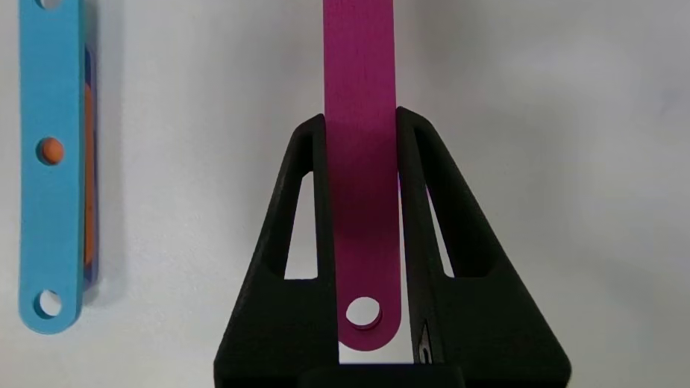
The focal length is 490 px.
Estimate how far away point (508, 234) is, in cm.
16.0
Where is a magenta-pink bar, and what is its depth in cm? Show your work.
Pixel: (361, 100)
Endpoints: (324, 114), (395, 112)
Size in the image = √((395 - 324)² + (114 - 112)²) = 71 px
Actual size ≈ 1.9 cm
Distance = focal length × actual size / size in the image = 490 × 1.9 / 71 = 13.1 cm
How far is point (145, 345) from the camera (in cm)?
16.9
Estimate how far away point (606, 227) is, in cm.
15.8
